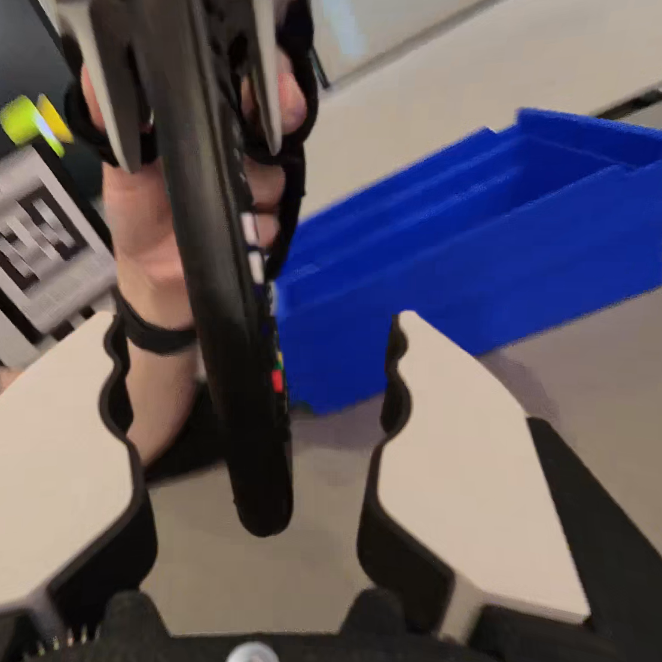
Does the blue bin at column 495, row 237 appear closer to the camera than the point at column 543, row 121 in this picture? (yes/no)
Yes.
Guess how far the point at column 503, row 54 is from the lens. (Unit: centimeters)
259.6cm.
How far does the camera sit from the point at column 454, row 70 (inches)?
102.9in.
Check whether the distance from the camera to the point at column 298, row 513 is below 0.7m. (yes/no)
Yes.
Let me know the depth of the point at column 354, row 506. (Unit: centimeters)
31.0cm.
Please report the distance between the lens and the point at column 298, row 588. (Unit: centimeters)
27.5cm.
